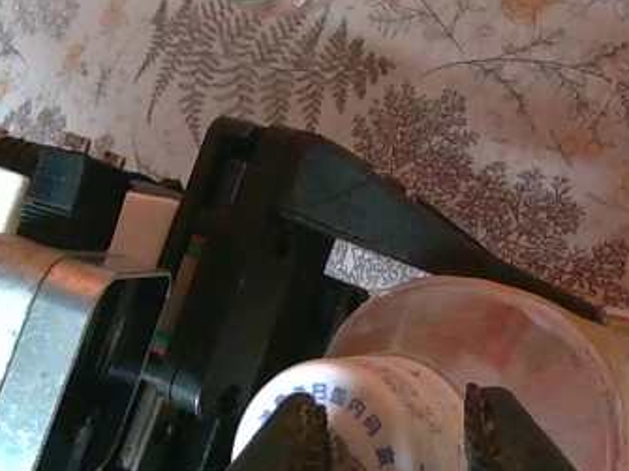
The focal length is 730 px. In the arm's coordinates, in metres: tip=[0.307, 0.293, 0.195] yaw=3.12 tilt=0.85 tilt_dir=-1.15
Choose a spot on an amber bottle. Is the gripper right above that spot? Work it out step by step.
Amber bottle: pixel (607, 381)
Going straight down, the gripper lands at: (399, 426)
Gap right in the picture ≈ 0.018 m
Gap up in the picture ≈ 0.005 m
Picture right, in the arm's axes = (cos(yaw), sin(yaw)) = (cos(3.12), sin(3.12)) = (-1.000, 0.022)
Picture up, in the arm's axes = (-sin(yaw), cos(yaw)) = (-0.022, -1.000)
Move = gap right × picture right + gap up × picture up = 0.018 × (-1.000, 0.022) + 0.005 × (-0.022, -1.000) = (-0.018, -0.005) m
New position = tip + move = (0.307, 0.293) + (-0.018, -0.005) = (0.289, 0.288) m
Length of the move = √((-0.018)² + (-0.005)²) = 0.019 m
Lined up (within 0.02 m)? 0.019 < 0.02, so yes
